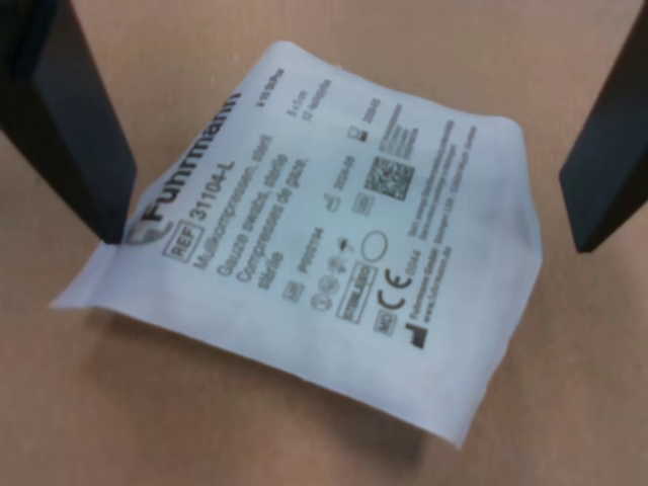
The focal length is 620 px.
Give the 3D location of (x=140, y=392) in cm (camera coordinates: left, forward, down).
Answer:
(3.6, 12.1, 2.9)

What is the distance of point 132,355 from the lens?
0.408ft

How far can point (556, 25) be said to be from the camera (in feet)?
0.626

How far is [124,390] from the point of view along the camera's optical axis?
121 millimetres

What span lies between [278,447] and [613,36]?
6.18 inches

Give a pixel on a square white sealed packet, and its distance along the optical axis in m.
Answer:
(334, 273), 0.111 m

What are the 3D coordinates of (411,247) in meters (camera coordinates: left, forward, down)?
(-0.016, 0.115, 0.001)

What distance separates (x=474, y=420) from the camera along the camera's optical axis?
0.126 meters

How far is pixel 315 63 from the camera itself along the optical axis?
0.139 metres

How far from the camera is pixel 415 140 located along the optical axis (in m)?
0.129

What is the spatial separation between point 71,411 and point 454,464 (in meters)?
0.073

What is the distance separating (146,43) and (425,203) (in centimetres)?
9.4

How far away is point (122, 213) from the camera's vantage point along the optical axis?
116mm

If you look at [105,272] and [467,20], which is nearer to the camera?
[105,272]

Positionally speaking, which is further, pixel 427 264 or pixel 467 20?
pixel 467 20

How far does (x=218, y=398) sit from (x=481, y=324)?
0.171 feet

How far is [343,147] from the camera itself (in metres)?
0.125
